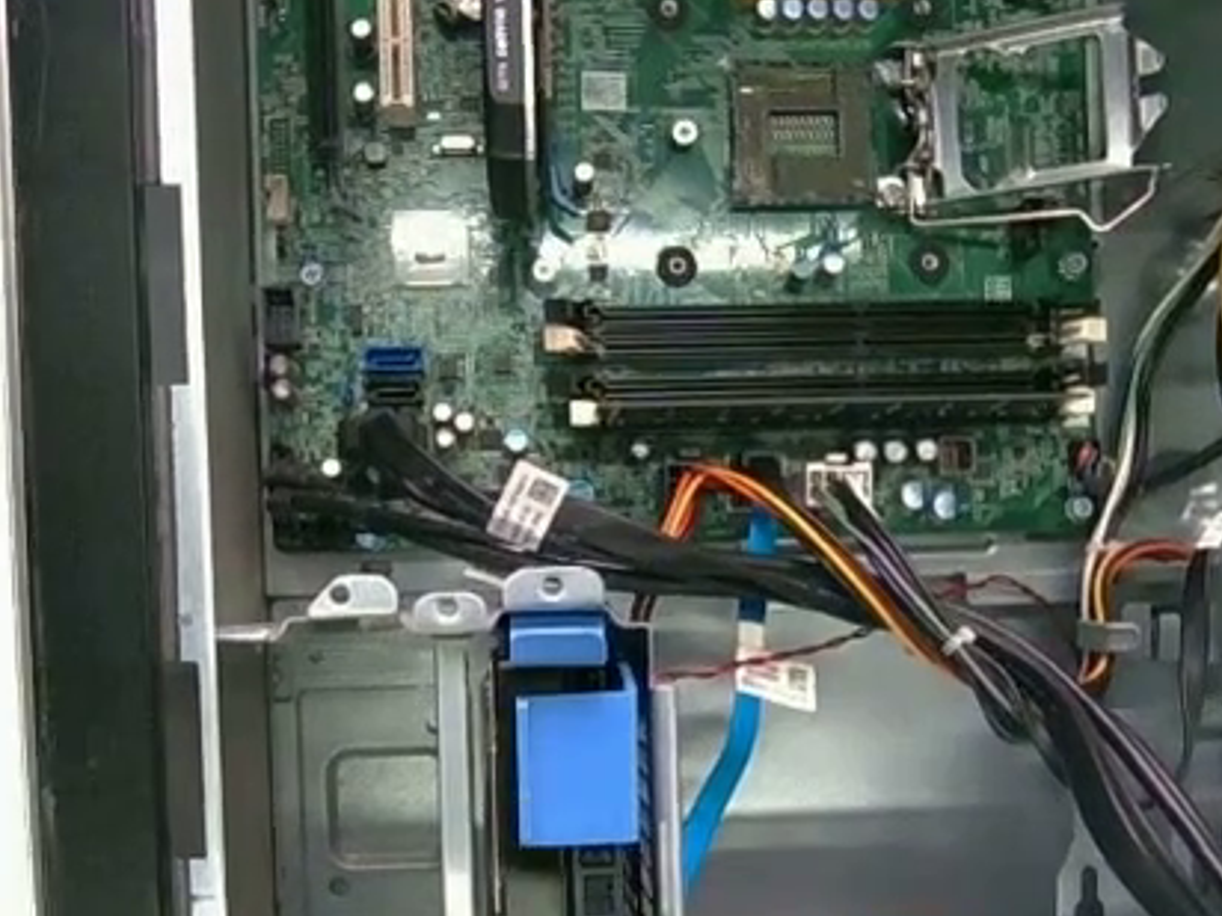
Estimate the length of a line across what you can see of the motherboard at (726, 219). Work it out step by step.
Physical size ≈ 24.0 cm
Endpoints: (259, 219), (1081, 219)
Apparent size = 1081 - 259 = 822 px
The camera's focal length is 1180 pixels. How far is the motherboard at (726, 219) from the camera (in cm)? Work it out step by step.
Distance from the camera = focal length × physical size / apparent size = 1180 × 24.0 / 822 = 34.5 cm
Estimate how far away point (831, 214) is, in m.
0.345
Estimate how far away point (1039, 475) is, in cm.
34.9
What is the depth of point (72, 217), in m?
0.181
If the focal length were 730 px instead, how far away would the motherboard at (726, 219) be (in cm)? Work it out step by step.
Distance from the camera = focal length × physical size / apparent size = 730 × 24.0 / 822 = 21.3 cm
